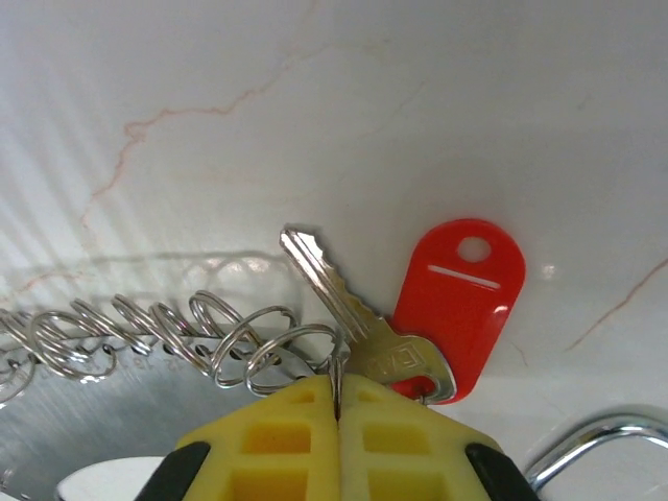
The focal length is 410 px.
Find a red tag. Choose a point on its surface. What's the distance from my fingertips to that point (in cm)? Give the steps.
Where the fingertips would meet: pixel (337, 397), depth ≈ 9.4 cm
Red tag: pixel (457, 296), depth ≈ 8.6 cm
Ahead = object depth - fingertip depth = 8.6 - 9.4 = -0.8 cm
Right of the fingertips ≈ 2.5 cm
Down from the fingertips ≈ -2.4 cm
Distance = √(ahead² + right² + down²) = √((-0.8)² + 2.5² + (-2.4)²) = 3.6 cm
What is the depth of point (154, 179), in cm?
8.8
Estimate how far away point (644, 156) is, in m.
0.068
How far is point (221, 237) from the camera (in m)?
0.092
